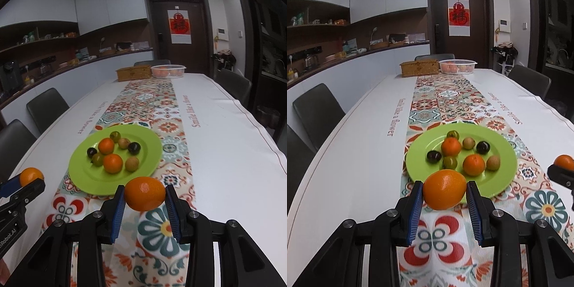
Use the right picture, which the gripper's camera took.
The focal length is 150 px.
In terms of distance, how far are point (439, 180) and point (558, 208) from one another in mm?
243

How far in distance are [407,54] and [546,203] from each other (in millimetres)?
1983

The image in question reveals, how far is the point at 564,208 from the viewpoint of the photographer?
16.9 cm

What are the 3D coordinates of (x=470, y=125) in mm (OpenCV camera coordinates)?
(99, -45, 364)

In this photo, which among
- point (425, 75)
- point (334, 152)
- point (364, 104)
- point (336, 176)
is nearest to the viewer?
point (336, 176)

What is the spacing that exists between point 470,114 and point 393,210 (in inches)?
16.64

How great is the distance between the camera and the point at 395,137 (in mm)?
391

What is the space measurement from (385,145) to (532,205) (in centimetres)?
34.7

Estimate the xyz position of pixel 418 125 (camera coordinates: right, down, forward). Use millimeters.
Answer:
(-33, -53, 429)

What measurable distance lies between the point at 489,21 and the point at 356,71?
2009mm

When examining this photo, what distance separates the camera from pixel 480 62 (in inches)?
84.20

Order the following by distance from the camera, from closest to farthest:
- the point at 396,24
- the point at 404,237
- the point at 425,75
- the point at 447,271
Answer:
the point at 404,237
the point at 447,271
the point at 425,75
the point at 396,24

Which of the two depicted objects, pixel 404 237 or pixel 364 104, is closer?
pixel 404 237

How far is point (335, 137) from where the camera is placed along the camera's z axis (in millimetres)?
434

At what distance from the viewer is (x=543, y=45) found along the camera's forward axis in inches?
46.46

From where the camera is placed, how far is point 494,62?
194.4 centimetres

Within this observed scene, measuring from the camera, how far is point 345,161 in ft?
1.111

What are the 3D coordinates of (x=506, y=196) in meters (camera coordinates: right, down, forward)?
(0.127, 0.090, 0.222)

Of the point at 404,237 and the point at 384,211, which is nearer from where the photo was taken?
the point at 404,237

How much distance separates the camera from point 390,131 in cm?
41.7

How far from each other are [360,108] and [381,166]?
0.404 metres

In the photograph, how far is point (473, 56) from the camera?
2.077 m

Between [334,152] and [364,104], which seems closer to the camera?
[334,152]
